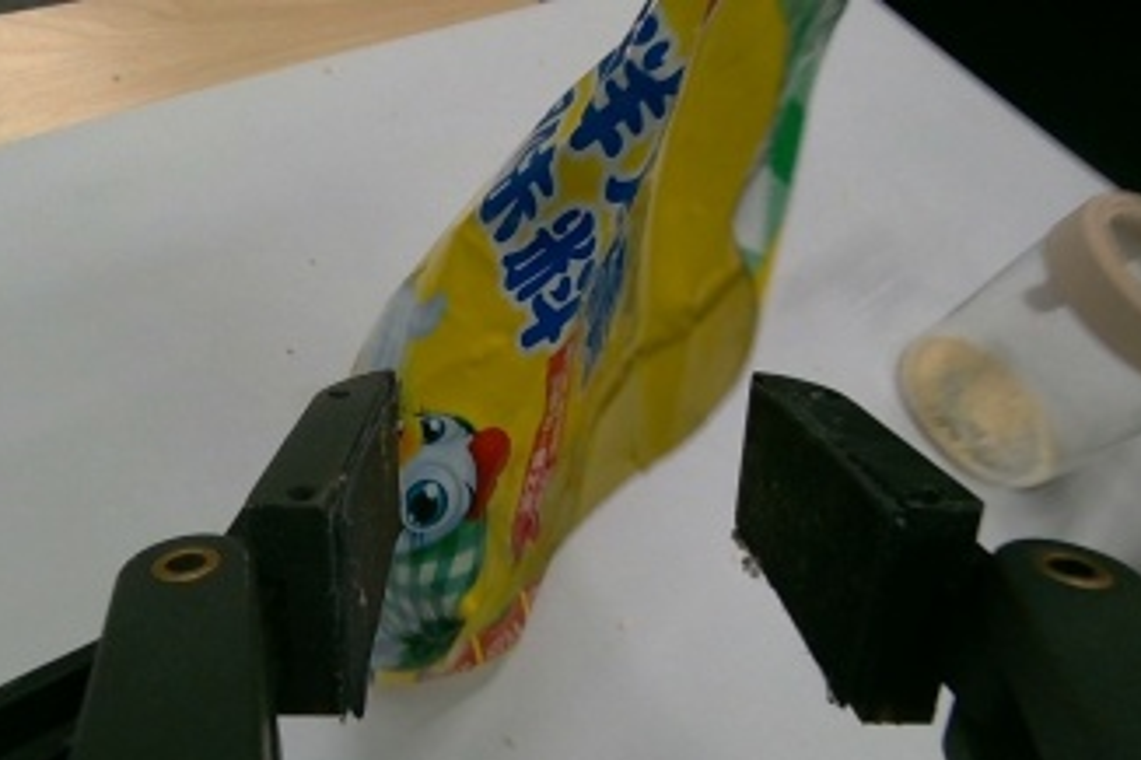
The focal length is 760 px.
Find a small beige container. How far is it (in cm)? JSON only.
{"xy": [1086, 348], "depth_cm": 25.7}
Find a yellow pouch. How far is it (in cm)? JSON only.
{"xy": [561, 337], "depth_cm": 13.2}
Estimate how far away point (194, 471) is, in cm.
21.6
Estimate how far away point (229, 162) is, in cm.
28.0
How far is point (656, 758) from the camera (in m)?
0.21
